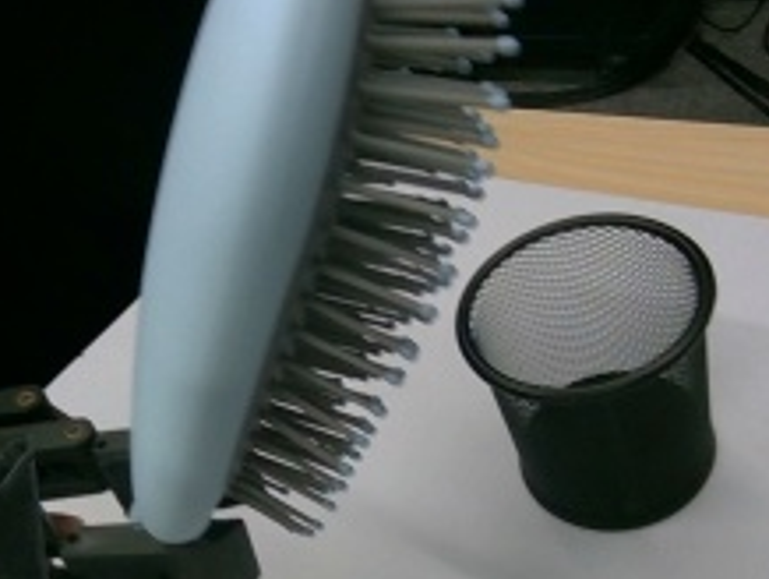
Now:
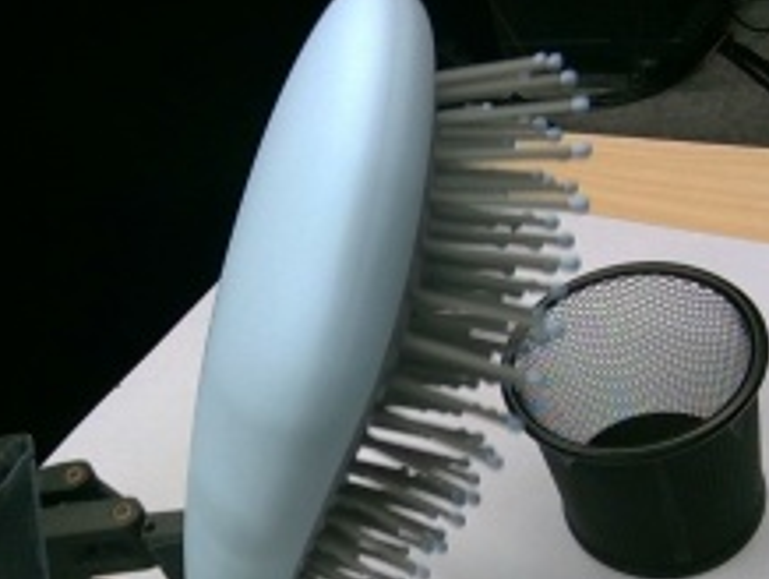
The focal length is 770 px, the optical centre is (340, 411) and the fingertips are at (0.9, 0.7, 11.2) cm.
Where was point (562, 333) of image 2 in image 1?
[517, 281]
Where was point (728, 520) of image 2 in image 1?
[678, 470]
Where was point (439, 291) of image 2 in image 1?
[365, 181]
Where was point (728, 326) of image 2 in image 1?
[678, 276]
